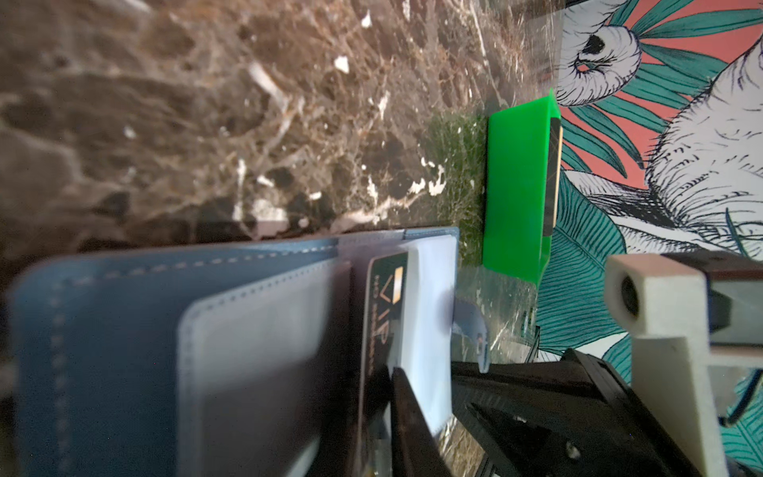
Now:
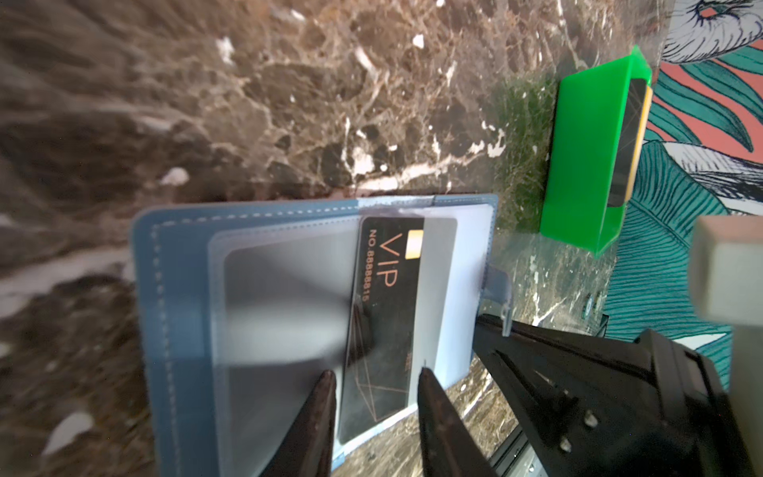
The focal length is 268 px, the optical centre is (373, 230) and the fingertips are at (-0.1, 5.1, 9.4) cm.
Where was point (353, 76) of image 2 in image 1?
[247, 102]
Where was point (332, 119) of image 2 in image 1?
[214, 162]
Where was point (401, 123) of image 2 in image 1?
[325, 164]
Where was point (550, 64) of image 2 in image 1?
[479, 101]
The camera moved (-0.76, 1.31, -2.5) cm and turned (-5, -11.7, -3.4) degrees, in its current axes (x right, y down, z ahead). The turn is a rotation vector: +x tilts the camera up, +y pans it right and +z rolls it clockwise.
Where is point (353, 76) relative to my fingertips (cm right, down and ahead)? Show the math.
Match in image 1: (247, 102)
Lens distortion: small
Without the rotation = (247, 102) rotated by (5, 11.7, 3.4) degrees = (313, 76)
Shift in x = 313 − 353 = -40 px
Pixels from centre = 313 − 373 = -60 px
Depth = (focal length × move right − pixels from centre × move ahead) ÷ shift = (268 × (-0.76) − (-60) × (-2.5)) ÷ (-40) = (-203.68 − 150) ÷ (-40) = -353.68 ÷ (-40) = 8.8 cm
Right of the camera ≈ -0.7 cm
Down from the camera ≈ -4.8 cm
Offset = (right, down, depth) − fingertips = (-0.7, -4.8, 8.8) − (-0.1, 5.1, 9.4) = (-0.6, -9.9, -0.6) cm
Between the fingers? no
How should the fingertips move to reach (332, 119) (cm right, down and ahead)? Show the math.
Match in image 1: (214, 162)
Lens distortion: small
Without the rotation = (214, 162) rotated by (5, 11.7, 3.4) degrees = (282, 137)
Shift in x = 282 − 332 = -50 px
Pixels from centre = 282 − 373 = -91 px
Depth = (focal length × move right − pixels from centre × move ahead) ÷ shift = (268 × (-0.76) − (-91) × (-2.5)) ÷ (-50) = (-203.68 − 227.5) ÷ (-50) = -431.18 ÷ (-50) = 8.6 cm
Right of the camera ≈ -1.3 cm
Down from the camera ≈ -3.4 cm
Offset = (right, down, depth) − fingertips = (-1.3, -3.4, 8.6) − (-0.1, 5.1, 9.4) = (-1.2, -8.5, -0.8) cm
Between the fingers? no
